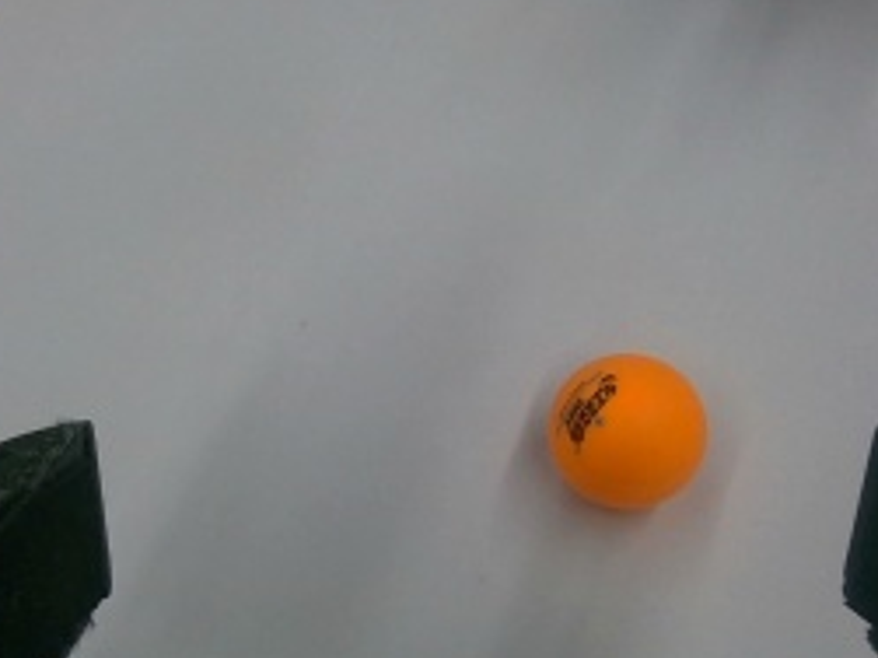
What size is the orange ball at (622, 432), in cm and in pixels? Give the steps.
True span ≈ 3.9 cm
Opposite edges: (547, 432), (704, 432)
Span in the image = 704 - 547 = 157 px
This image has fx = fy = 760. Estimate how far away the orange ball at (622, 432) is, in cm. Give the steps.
Distance = focal length * true span / span in the image = 760 * 3.9 / 157 = 18.9 cm
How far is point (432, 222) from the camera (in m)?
0.273
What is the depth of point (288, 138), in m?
0.306
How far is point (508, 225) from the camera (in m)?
0.267
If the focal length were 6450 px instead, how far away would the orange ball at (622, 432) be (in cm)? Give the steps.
Distance = focal length * true span / span in the image = 6450 * 3.9 / 157 = 160.2 cm
